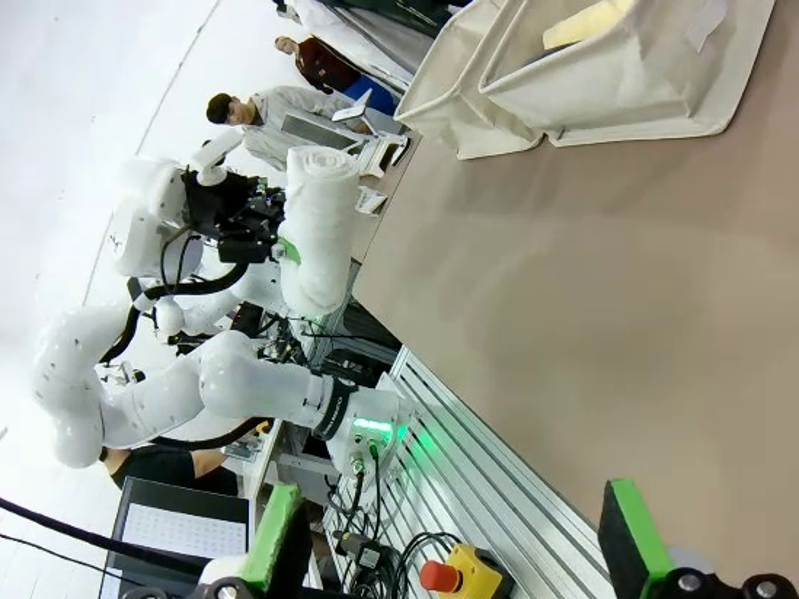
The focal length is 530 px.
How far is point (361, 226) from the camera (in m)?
2.143
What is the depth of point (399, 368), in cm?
113.1
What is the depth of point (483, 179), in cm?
74.2
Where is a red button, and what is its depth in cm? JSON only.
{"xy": [438, 577], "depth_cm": 60.0}
